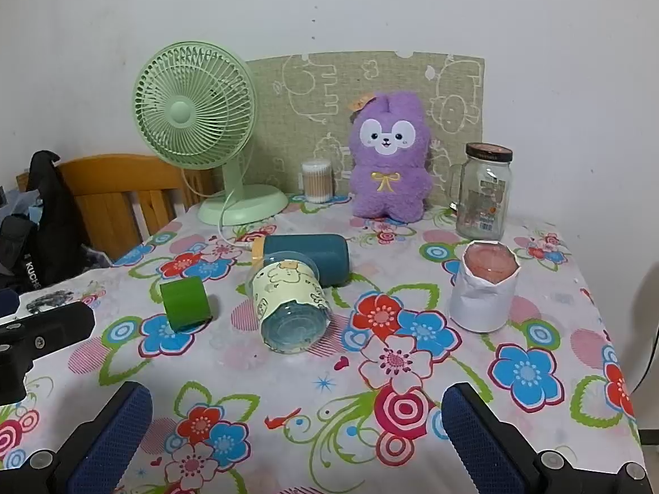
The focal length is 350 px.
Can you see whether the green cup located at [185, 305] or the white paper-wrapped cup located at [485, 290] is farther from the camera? The green cup.
